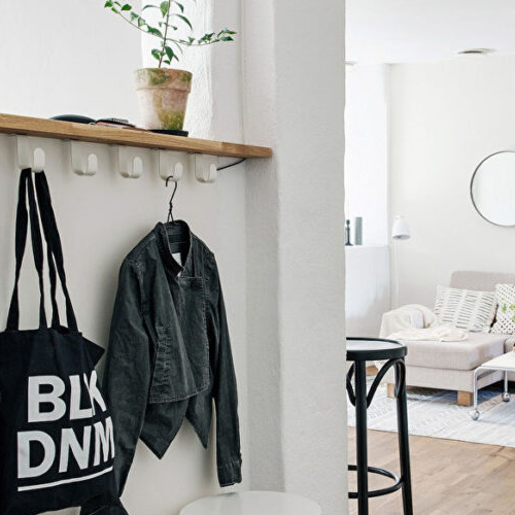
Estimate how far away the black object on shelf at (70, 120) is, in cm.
211.9
